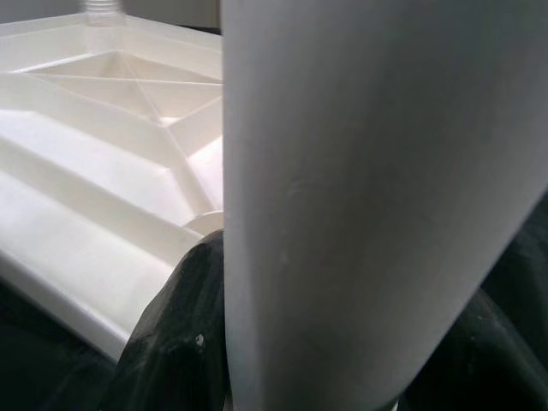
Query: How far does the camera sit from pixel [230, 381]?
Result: Its depth is about 6.4 centimeters.
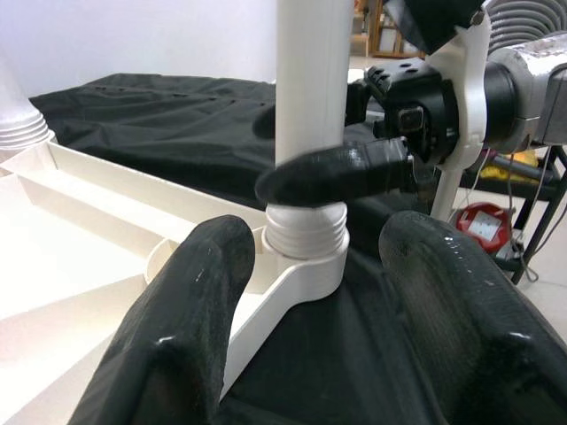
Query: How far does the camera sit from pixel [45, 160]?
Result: Its depth is about 31.2 centimeters.
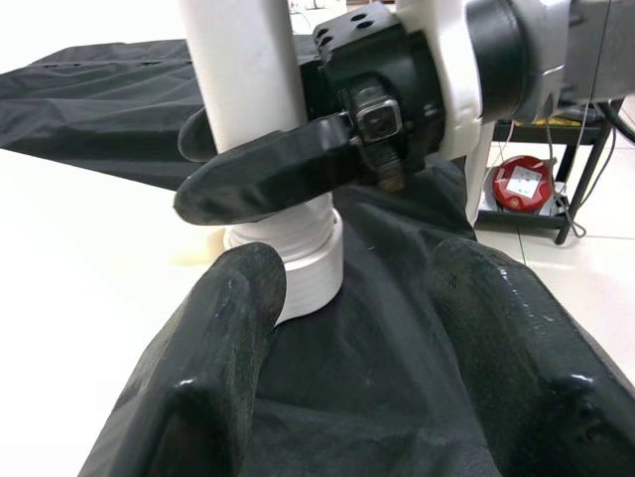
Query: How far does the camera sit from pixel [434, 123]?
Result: Its depth is about 12.7 centimeters.
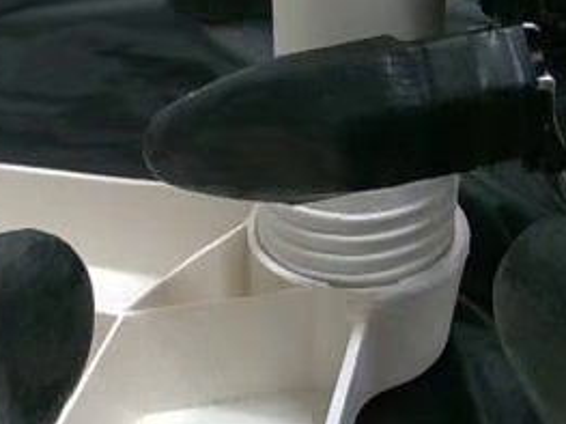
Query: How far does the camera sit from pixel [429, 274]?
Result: Its depth is about 21.0 centimeters.
